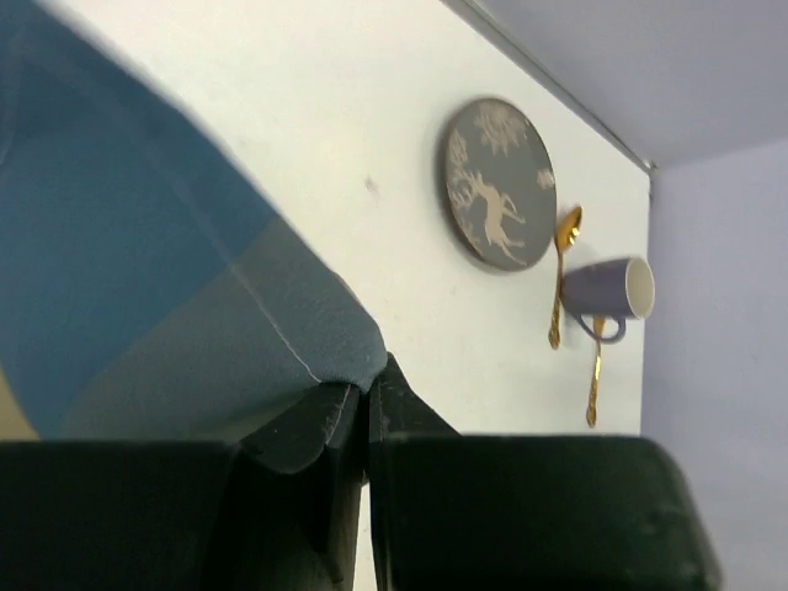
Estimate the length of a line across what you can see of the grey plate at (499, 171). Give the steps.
Real size ≈ 20.8 cm
Opposite edges: (481, 99), (520, 269)
Size in pixels = √((520 - 481)² + (269 - 99)²) = 174 px
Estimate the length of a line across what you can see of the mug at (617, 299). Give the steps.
Real size ≈ 11.4 cm
Opposite edges: (567, 309), (654, 293)
Size in pixels = √((654 - 567)² + (309 - 293)²) = 88 px
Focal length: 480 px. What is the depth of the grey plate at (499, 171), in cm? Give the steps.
Distance from the camera = focal length · real size / size in pixels = 480 · 20.8 / 174 = 57.4 cm
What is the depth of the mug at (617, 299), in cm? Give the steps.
Distance from the camera = focal length · real size / size in pixels = 480 · 11.4 / 88 = 62.2 cm
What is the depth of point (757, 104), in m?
0.711
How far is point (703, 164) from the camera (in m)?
0.878
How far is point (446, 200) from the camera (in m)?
0.542
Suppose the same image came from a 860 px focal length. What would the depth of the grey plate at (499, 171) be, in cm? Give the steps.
Distance from the camera = focal length · real size / size in pixels = 860 · 20.8 / 174 = 102.8 cm
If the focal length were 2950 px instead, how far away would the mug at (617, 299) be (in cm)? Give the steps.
Distance from the camera = focal length · real size / size in pixels = 2950 · 11.4 / 88 = 382.2 cm
